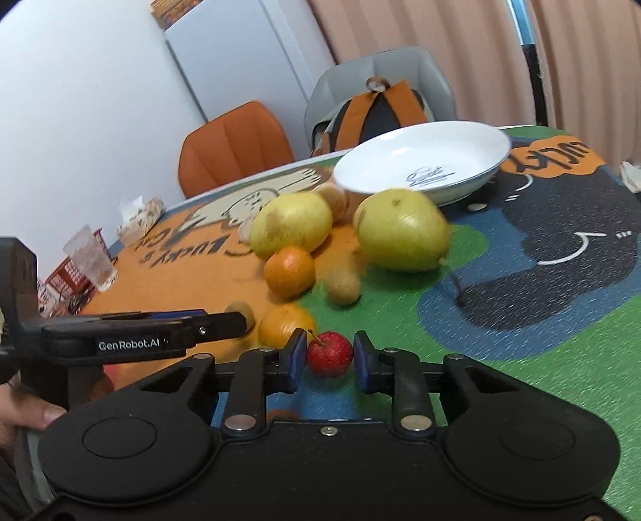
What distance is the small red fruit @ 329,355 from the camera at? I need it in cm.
About 13.4 cm

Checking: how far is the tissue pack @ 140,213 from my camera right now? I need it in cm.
About 64.8 cm

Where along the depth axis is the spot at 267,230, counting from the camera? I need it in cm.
About 26.1 cm

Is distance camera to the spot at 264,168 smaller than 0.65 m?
No

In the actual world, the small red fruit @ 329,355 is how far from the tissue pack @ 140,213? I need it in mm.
About 727 mm

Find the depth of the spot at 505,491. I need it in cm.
About 3.2 cm

